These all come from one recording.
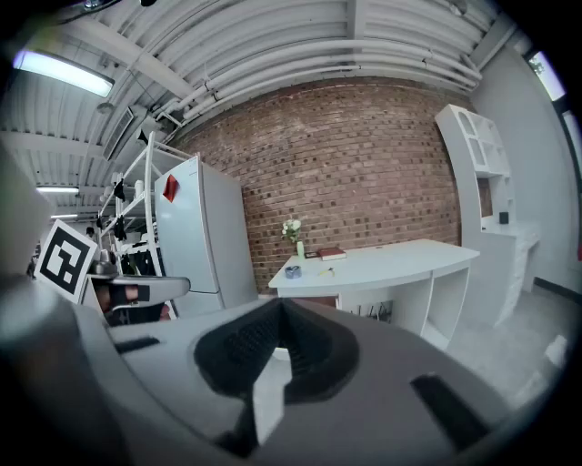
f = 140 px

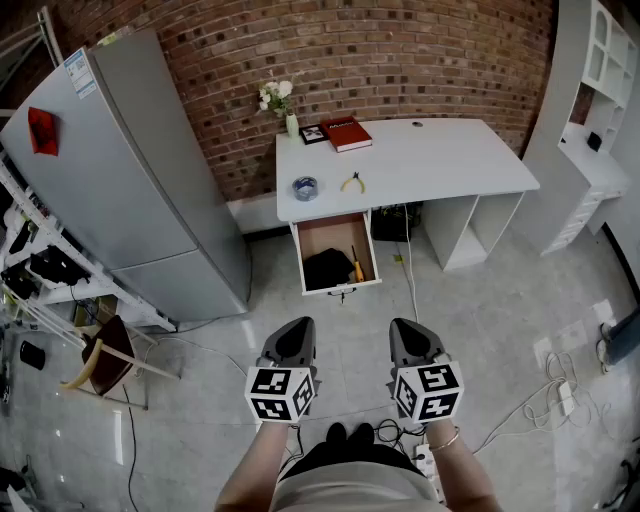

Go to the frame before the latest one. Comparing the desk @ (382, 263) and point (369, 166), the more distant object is point (369, 166).
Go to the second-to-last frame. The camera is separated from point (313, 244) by one thousand one hundred seventy-nine millimetres.
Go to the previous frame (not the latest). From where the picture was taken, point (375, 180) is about one thousand twenty millimetres away.
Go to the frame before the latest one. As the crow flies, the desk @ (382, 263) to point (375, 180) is seven hundred forty-six millimetres.
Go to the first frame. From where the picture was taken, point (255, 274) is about one thousand three hundred twenty-five millimetres away.
